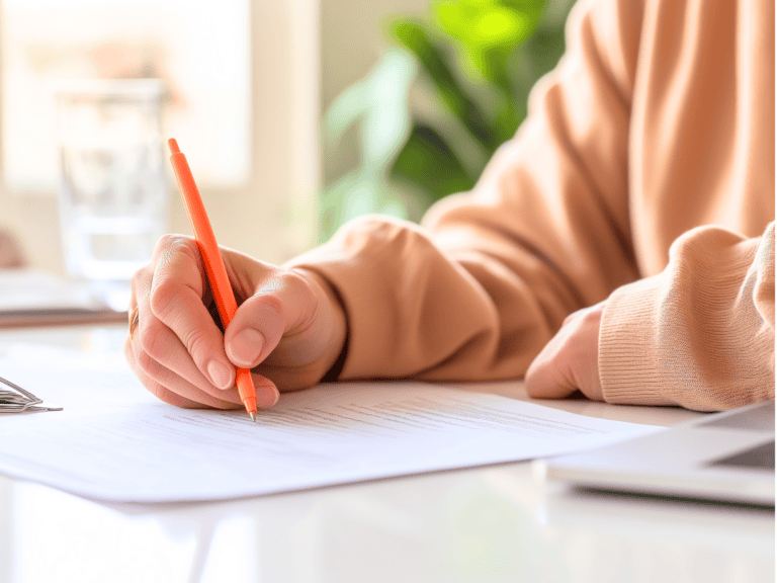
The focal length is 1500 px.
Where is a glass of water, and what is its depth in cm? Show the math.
Position in the image: (110, 176)
Edge pixels: (108, 279), (110, 81)
Span in pixels = √((110 − 108)² + (279 − 81)²) = 198 px
True span ≈ 14.3 cm
Distance from the camera = focal length × true span ÷ span in pixels = 1500 × 14.3 ÷ 198 = 108.3 cm
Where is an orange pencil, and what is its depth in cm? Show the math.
Position in the image: (211, 263)
Edge pixels: (171, 138), (254, 419)
Span in pixels = √((254 − 171)² + (419 − 138)²) = 293 px
True span ≈ 12.8 cm
Distance from the camera = focal length × true span ÷ span in pixels = 1500 × 12.8 ÷ 293 = 65.5 cm
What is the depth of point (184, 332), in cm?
62.6
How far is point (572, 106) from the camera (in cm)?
93.1
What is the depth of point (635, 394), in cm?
63.9
